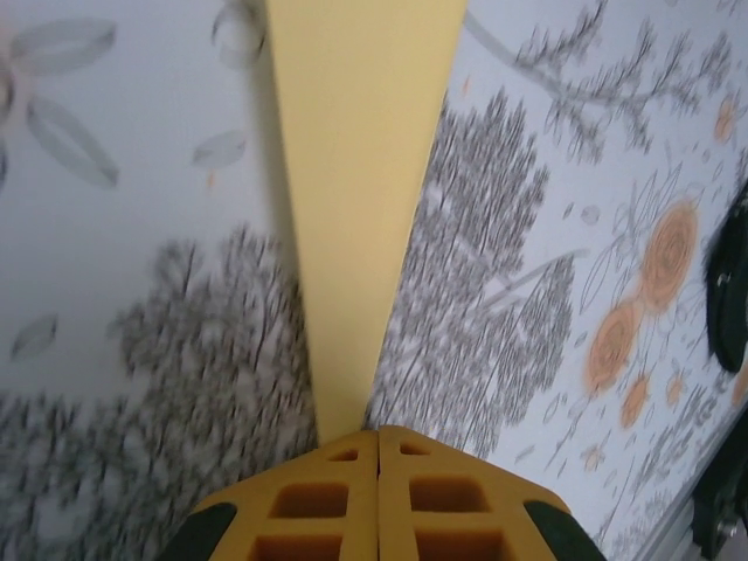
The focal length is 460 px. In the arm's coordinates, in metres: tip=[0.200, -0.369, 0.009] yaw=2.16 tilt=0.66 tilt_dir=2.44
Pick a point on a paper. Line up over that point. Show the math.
Paper: pixel (355, 177)
Spot straight below the gripper: (373, 447)
Offset right in the picture ≈ -0.004 m
Offset up in the picture ≈ 0.055 m
Picture right, in the arm's axes = (cos(yaw), sin(yaw)) = (cos(2.16), sin(2.16)) = (-0.556, 0.831)
Picture up, in the arm's axes = (-sin(yaw), cos(yaw)) = (-0.831, -0.556)
Move = offset right * picture right + offset up * picture up = -0.004 * (-0.556, 0.831) + 0.055 * (-0.831, -0.556) = (-0.043, -0.034) m
Target = tip + move = (0.200, -0.369) + (-0.043, -0.034) = (0.157, -0.403) m
Length of the move = sqrt((-0.043)^2 + (-0.034)^2) = 0.055 m
Lined up before the move (within 0.02 m)? 0.055 >= 0.02, so no
